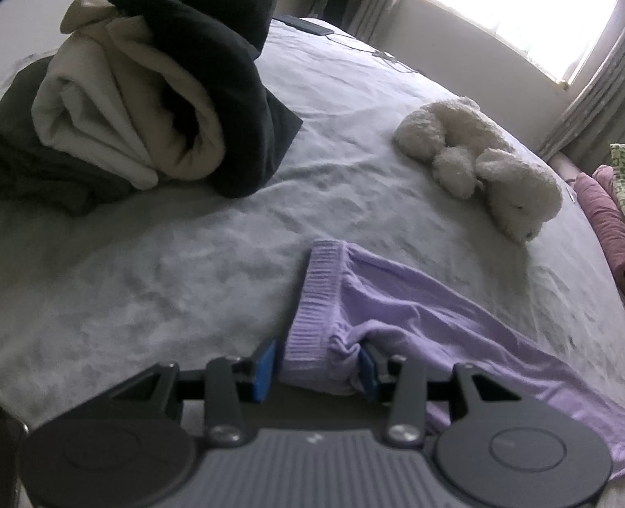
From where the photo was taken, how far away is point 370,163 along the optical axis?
0.34m

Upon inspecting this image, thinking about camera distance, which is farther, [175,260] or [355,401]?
[175,260]

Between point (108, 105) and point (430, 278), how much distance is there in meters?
0.26

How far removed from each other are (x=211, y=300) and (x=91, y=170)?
0.14 metres

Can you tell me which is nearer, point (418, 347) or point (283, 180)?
point (418, 347)

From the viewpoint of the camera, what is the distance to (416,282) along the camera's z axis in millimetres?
206

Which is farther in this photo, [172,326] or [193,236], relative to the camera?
[193,236]

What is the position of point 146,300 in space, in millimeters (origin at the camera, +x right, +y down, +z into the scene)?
(-97, 26, 159)

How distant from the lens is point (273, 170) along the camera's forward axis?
269 mm

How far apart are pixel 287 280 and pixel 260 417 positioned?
0.09 metres

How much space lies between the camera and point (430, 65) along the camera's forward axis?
1.82 m

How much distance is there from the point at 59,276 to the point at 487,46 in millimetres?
2476

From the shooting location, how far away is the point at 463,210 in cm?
36.4

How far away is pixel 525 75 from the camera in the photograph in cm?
149.2

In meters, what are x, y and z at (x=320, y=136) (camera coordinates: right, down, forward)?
(0.009, -0.142, 0.350)

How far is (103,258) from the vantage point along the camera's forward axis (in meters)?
0.17

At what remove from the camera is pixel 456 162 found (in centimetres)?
36.7
